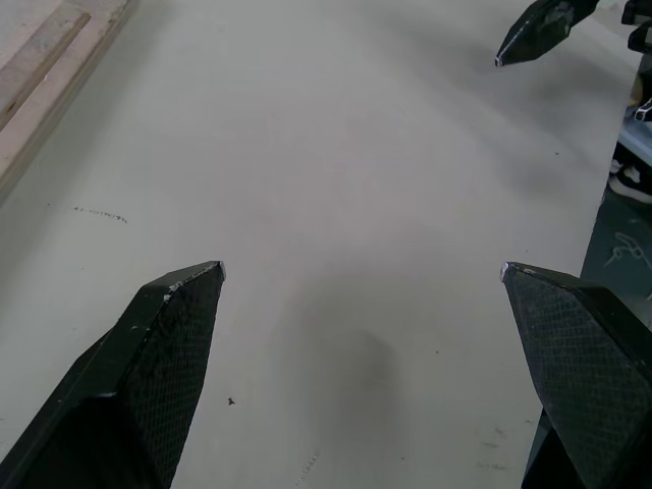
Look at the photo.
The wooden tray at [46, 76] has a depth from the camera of 132 millimetres.
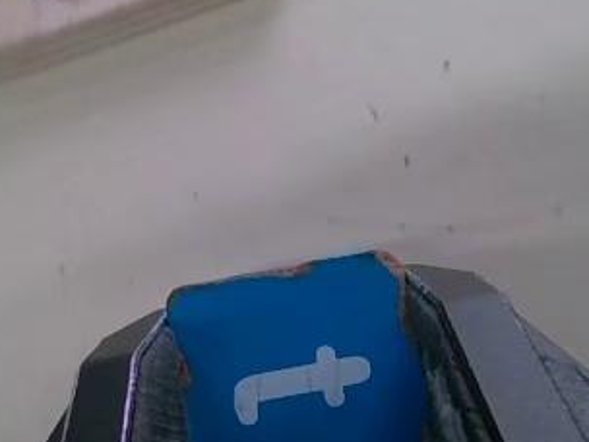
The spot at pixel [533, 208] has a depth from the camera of 120 millimetres.
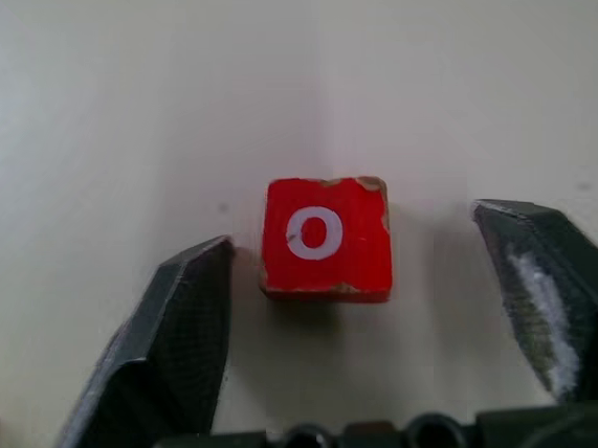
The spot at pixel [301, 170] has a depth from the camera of 119 millimetres.
